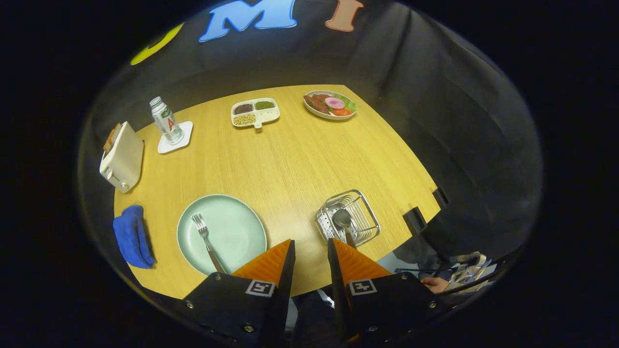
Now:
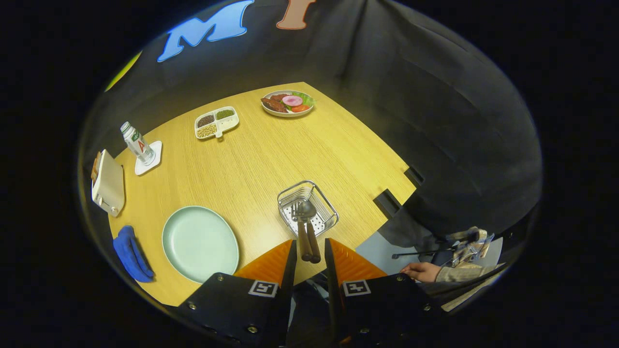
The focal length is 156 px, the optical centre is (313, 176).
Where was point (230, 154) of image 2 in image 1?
[268, 147]
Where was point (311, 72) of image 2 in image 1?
[353, 76]
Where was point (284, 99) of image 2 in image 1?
[327, 100]
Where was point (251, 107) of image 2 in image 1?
[292, 103]
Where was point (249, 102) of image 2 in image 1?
[291, 97]
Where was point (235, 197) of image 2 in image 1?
[269, 194]
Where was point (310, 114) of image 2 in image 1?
[351, 120]
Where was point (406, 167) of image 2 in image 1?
[435, 187]
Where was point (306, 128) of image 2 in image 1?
[347, 133]
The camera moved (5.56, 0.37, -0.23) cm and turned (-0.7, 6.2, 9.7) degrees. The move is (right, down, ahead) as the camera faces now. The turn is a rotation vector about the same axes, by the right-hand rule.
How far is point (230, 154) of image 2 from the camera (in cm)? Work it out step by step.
In image 1: (268, 147)
Lens distortion: too large to triangulate
Depth by eye ≈ 38.8 cm
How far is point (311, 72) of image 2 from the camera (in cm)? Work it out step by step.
In image 1: (353, 76)
Lens distortion: too large to triangulate
Depth by eye ≈ 69.2 cm
